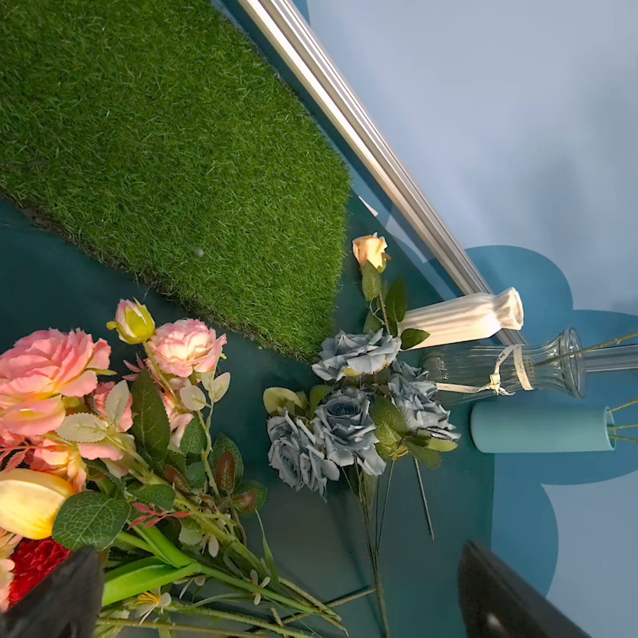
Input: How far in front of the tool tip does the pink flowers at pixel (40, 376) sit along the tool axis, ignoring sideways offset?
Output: roughly 10.1 cm
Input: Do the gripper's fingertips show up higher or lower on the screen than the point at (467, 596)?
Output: higher
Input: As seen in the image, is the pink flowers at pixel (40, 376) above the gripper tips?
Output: yes
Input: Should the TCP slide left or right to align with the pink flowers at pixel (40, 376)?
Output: left
